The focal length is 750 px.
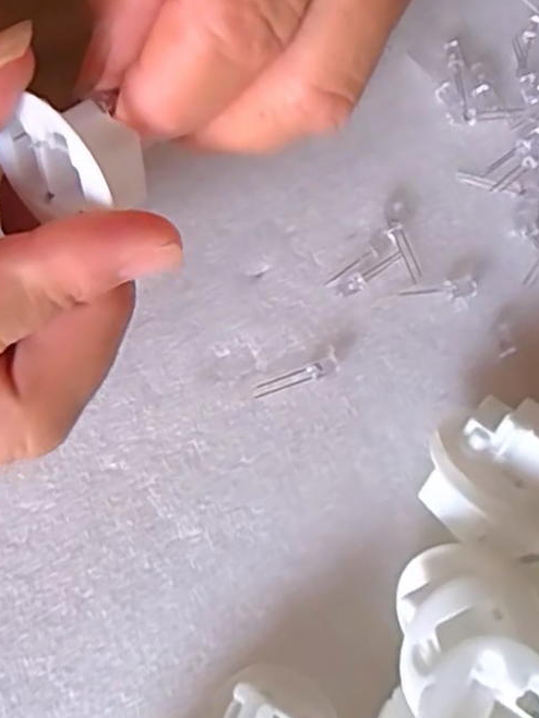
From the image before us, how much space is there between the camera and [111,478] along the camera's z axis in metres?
0.20

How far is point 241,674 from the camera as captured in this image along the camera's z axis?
19.9 cm

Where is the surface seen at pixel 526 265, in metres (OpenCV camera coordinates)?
(0.076, -0.029, 0.232)

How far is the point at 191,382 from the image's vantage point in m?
0.21

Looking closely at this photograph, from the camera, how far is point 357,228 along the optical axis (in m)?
0.23

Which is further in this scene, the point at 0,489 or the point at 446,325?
the point at 446,325

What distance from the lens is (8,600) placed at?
0.20 m

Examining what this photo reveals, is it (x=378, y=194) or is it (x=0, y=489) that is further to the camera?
(x=378, y=194)

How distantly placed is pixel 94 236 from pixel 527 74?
0.604 feet

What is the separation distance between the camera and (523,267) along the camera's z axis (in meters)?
0.23

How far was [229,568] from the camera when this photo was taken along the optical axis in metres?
0.20

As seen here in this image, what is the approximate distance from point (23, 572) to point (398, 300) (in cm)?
12.5

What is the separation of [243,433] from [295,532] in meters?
0.03

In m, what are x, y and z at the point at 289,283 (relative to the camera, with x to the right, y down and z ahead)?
(0.006, -0.023, 0.222)

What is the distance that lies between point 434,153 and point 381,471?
0.10 m

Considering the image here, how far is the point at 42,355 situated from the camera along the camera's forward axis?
13.6cm

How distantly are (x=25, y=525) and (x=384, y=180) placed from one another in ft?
0.47

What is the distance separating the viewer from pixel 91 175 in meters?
0.12

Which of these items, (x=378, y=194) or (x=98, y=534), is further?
(x=378, y=194)

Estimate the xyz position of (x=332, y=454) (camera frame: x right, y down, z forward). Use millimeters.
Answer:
(16, 24, 213)
